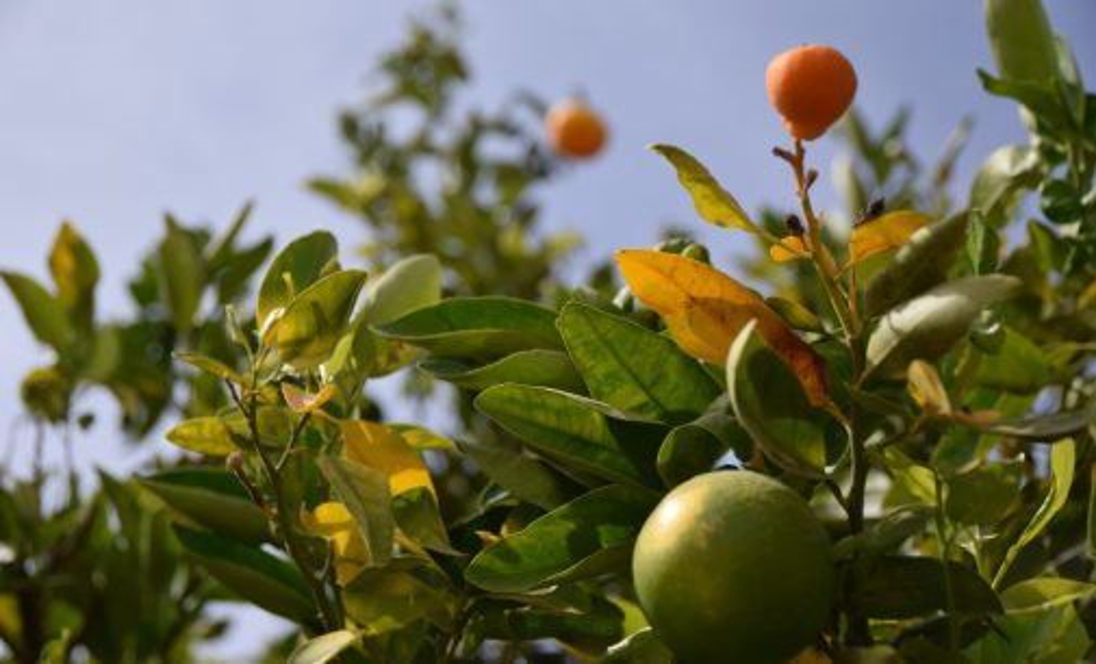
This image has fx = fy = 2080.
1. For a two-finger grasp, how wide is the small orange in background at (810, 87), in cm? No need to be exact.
I'd estimate 3 centimeters.
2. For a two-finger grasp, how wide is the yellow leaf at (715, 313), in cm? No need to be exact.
I'd estimate 3 centimeters.
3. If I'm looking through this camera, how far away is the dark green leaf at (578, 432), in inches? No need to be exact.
About 29 inches from the camera.
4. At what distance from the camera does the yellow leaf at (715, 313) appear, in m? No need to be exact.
I'd estimate 0.70 meters.
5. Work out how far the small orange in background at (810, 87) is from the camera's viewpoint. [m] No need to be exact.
0.71 meters.
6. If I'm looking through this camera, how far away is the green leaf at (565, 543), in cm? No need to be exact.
Maybe 74 centimeters.
